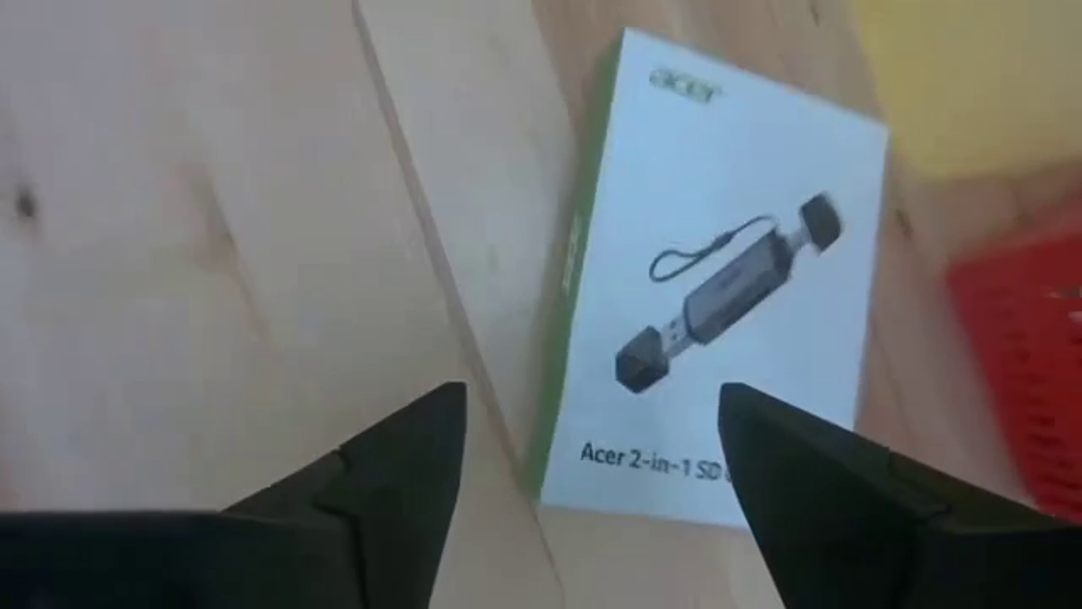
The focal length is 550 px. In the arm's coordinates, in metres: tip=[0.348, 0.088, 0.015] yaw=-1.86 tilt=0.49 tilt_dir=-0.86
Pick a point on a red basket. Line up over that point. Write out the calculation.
Red basket: at (1016, 285)
Spot straight below the gripper: (572, 392)
Gap right in the picture ≈ 0.135 m
Gap up in the picture ≈ 0.028 m
Picture right, in the arm's axes = (cos(yaw), sin(yaw)) = (cos(-1.86), sin(-1.86)) = (-0.285, -0.958)
Picture up, in the arm's axes = (-sin(yaw), cos(yaw)) = (0.958, -0.285)
Move = gap right × picture right + gap up × picture up = 0.135 × (-0.285, -0.958) + 0.028 × (0.958, -0.285) = (-0.012, -0.137) m
Goal = tip + move = (0.348, 0.088) + (-0.012, -0.137) = (0.336, -0.049) m
Distance to move = √((-0.012)² + (-0.137)²) = 0.138 m
Lined up before the move (within 0.02 m)? 0.138 ≥ 0.02, so no
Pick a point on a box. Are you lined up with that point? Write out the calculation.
Box: at (715, 286)
Spot straight below the gripper: (572, 392)
Gap right in the picture ≈ 0.038 m
Gap up in the picture ≈ 0.025 m
Picture right, in the arm's axes = (cos(yaw), sin(yaw)) = (cos(-1.86), sin(-1.86)) = (-0.285, -0.958)
Picture up, in the arm's axes = (-sin(yaw), cos(yaw)) = (0.958, -0.285)
Move = gap right × picture right + gap up × picture up = 0.038 × (-0.285, -0.958) + 0.025 × (0.958, -0.285) = (0.013, -0.044) m
Goal = tip + move = (0.348, 0.088) + (0.013, -0.044) = (0.361, 0.044) m
Distance to move = √(0.013² + (-0.044)²) = 0.046 m
Lined up (within 0.02 m)? 0.046 ≥ 0.02, so no
